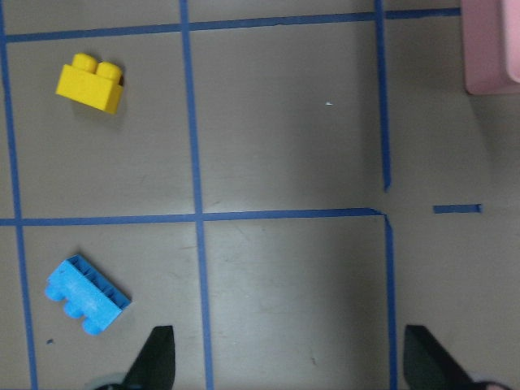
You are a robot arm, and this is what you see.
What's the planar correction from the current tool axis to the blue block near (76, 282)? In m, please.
0.245m left and 0.083m down
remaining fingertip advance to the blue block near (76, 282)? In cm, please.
approx. 29.7cm
